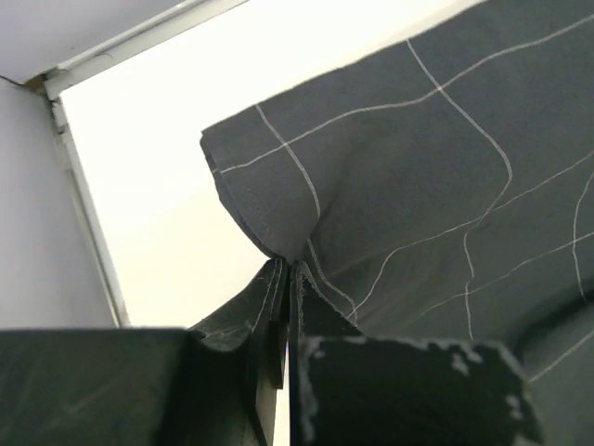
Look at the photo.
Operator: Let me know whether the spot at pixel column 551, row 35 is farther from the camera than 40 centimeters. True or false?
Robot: false
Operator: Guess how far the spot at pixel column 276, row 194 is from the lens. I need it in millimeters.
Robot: roughly 165 millimeters
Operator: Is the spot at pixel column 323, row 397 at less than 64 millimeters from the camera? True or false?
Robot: true
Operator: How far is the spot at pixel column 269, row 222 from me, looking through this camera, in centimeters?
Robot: roughly 16 centimeters
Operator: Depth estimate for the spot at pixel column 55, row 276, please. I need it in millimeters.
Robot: roughly 327 millimeters
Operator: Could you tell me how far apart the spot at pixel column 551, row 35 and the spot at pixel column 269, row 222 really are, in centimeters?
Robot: roughly 22 centimeters
